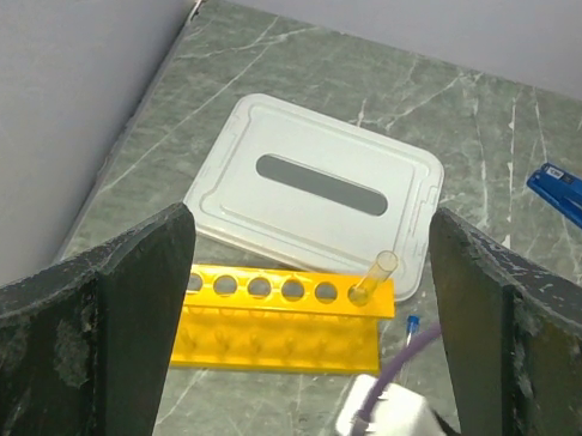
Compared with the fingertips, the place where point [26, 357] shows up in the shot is lower.
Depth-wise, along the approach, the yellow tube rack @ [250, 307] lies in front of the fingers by 4.3 in.
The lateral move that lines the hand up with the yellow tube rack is 2.8 in left.
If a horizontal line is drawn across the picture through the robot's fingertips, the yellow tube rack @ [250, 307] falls below it.
